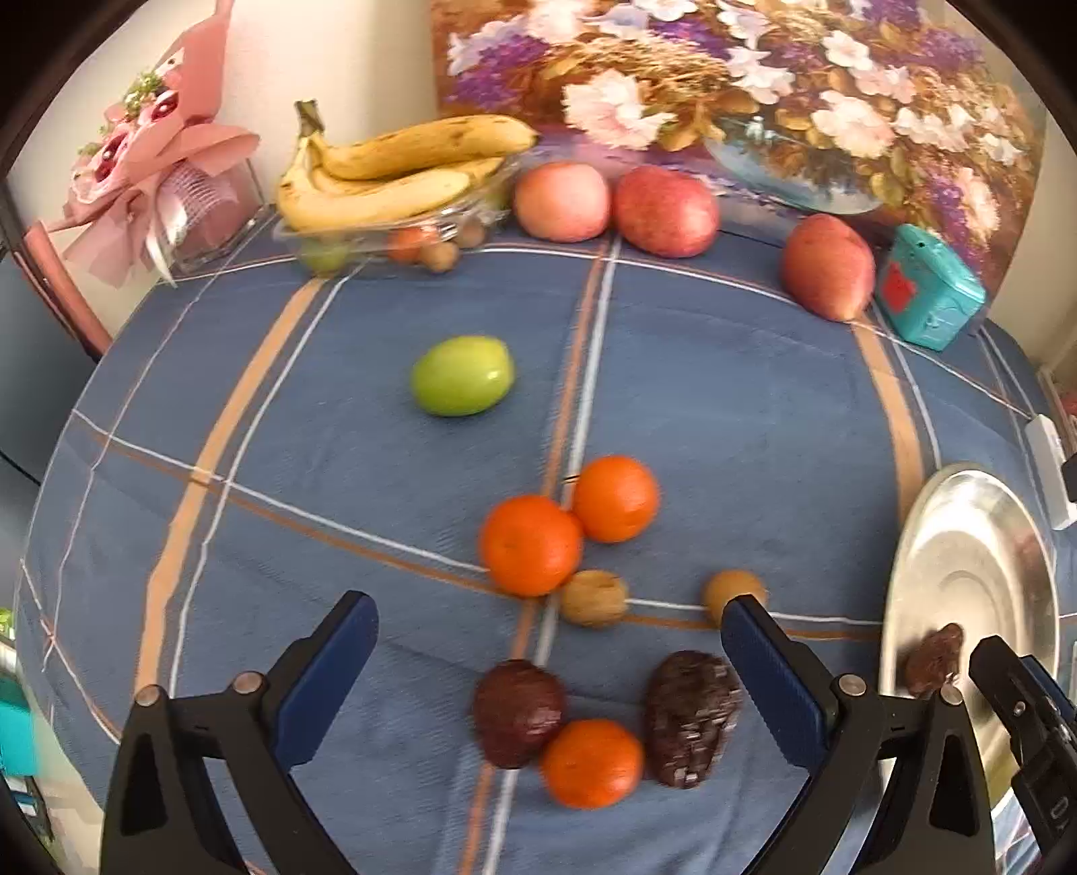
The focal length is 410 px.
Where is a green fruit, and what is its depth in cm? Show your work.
Position in the image: (462, 375)
Edge pixels: (462, 336), (462, 415)
Apparent span = 415 - 336 = 79 px
Real span: about 4.0 cm
Depth = focal length * real span / apparent span = 410 * 4.0 / 79 = 20.8 cm
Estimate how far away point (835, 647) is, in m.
0.15
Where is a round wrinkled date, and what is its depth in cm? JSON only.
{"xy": [693, 690], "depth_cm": 12.6}
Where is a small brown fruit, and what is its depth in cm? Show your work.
Position in the image: (592, 596)
Edge pixels: (561, 598), (626, 598)
Apparent span = 626 - 561 = 65 px
Real span: about 2.5 cm
Depth = focal length * real span / apparent span = 410 * 2.5 / 65 = 15.8 cm
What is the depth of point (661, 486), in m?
0.19
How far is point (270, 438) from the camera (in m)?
0.21
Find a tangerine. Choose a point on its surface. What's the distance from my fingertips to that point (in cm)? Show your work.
Where the fingertips would meet: at (544, 579), depth: about 13.1 cm
Tangerine: at (614, 499), depth: about 15.9 cm
Forward = object depth - fingertip depth = 15.9 - 13.1 = 2.8 cm
Right of the fingertips: about 2.7 cm
Down from the fingertips: about -2.4 cm
Straight-line distance = sqrt(forward^2 + right^2 + down^2) = sqrt(2.8^2 + 2.7^2 + (-2.4)^2) = 4.6 cm
